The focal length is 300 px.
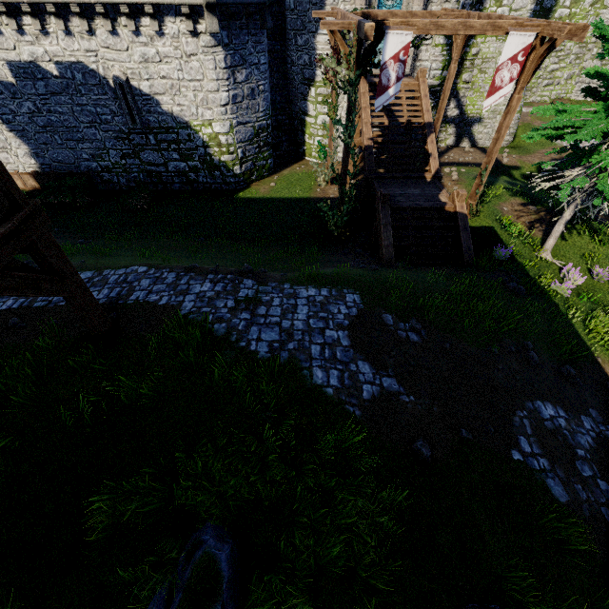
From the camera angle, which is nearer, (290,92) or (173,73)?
(173,73)

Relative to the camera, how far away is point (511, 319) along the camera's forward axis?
821 centimetres

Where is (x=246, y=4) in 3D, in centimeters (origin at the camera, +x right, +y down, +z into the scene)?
(-255, -1329, 1348)

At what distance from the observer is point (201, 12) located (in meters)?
13.0

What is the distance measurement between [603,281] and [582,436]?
814 cm

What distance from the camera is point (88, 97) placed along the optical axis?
1506 centimetres

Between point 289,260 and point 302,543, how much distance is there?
9.67m

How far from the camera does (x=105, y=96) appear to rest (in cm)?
1505

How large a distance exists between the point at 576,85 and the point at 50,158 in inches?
1649

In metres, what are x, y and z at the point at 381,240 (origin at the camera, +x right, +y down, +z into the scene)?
(2.95, -2.47, 11.72)

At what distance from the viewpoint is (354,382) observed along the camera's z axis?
613cm

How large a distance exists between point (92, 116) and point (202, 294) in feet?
48.8

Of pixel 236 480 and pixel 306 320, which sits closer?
pixel 236 480

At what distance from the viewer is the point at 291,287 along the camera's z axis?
8.34 m

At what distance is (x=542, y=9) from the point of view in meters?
24.5

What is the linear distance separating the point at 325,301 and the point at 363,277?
6.12 ft

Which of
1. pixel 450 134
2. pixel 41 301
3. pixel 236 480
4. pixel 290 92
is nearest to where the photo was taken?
pixel 236 480

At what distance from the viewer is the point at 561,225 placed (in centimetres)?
1180

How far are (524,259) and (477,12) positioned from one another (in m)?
10.6

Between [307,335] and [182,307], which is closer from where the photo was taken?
[307,335]

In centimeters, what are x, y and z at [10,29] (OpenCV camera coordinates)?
(-1277, -1195, 1325)

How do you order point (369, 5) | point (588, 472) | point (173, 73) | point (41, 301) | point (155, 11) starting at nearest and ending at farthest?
1. point (588, 472)
2. point (41, 301)
3. point (155, 11)
4. point (173, 73)
5. point (369, 5)

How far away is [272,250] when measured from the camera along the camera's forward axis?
13500mm
